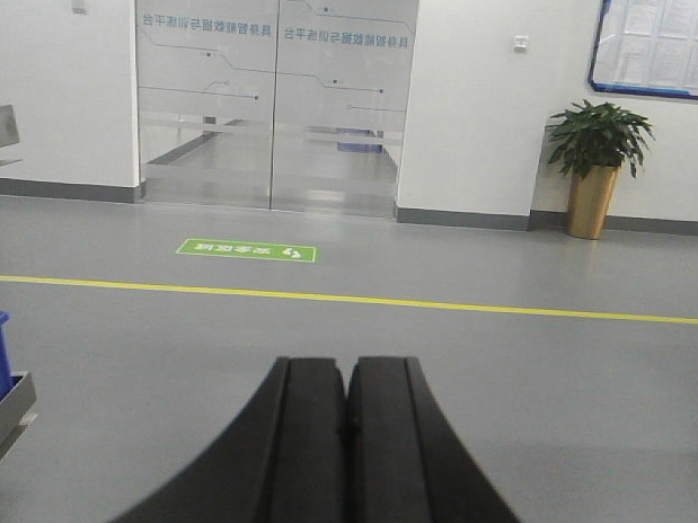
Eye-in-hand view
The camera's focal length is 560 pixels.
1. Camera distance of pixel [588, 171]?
3.80 m
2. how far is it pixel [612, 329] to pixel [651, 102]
2.29 m
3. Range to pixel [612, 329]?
2.53 m
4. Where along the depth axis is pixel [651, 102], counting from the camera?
4.00 m
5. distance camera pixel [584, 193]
3.90 m
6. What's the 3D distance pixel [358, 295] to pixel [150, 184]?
2.07 m
